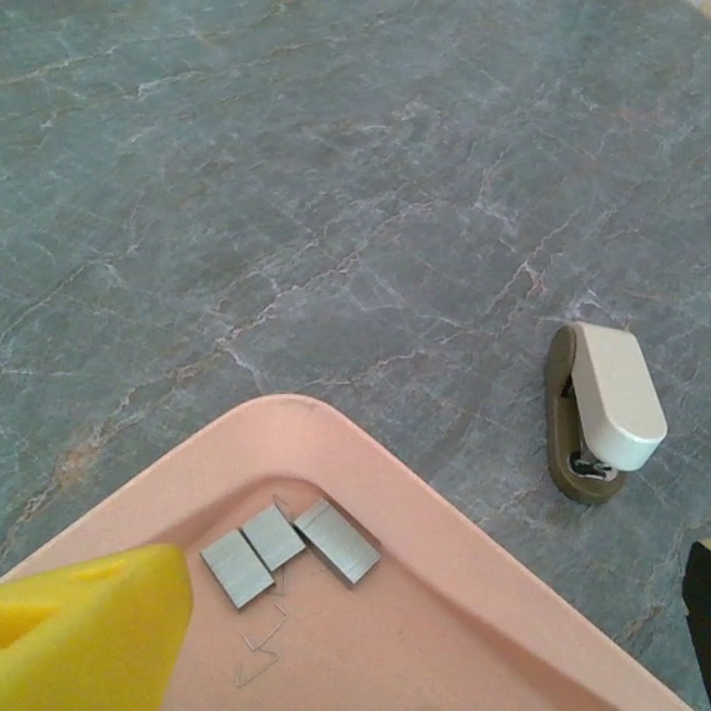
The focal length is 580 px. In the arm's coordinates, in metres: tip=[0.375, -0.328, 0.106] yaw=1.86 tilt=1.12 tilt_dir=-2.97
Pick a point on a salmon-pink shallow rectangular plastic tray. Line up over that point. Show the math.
Salmon-pink shallow rectangular plastic tray: at (451, 625)
Where the gripper would land: (367, 670)
Error right in the image: about 0.025 m
Error up in the image: about 0.013 m
Image right, in the arm's axes = (cos(yaw), sin(yaw)) = (cos(1.86), sin(1.86)) = (-0.285, 0.958)
Image up, in the arm's axes = (-sin(yaw), cos(yaw)) = (-0.958, -0.285)
Move = error right * image right + error up * image up = 0.025 * (-0.285, 0.958) + 0.013 * (-0.958, -0.285) = (-0.020, 0.020) m
New position = tip + move = (0.375, -0.328) + (-0.020, 0.020) = (0.355, -0.308) m
Length of the move = sqrt((-0.020)^2 + 0.020^2) = 0.028 m
Lined up to begin with (within 0.02 m)? 0.028 >= 0.02, so no
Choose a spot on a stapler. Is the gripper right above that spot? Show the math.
Stapler: at (605, 414)
Where the gripper would land: (367, 670)
Error right in the image: about 0.065 m
Error up in the image: about 0.067 m
Image right, in the arm's axes = (cos(yaw), sin(yaw)) = (cos(1.86), sin(1.86)) = (-0.285, 0.958)
Image up, in the arm's axes = (-sin(yaw), cos(yaw)) = (-0.958, -0.285)
Move = error right * image right + error up * image up = 0.065 * (-0.285, 0.958) + 0.067 * (-0.958, -0.285) = (-0.083, 0.043) m
New position = tip + move = (0.375, -0.328) + (-0.083, 0.043) = (0.292, -0.285) m
Length of the move = sqrt((-0.083)^2 + 0.043^2) = 0.093 m
Lined up (within 0.02 m)? 0.093 >= 0.02, so no
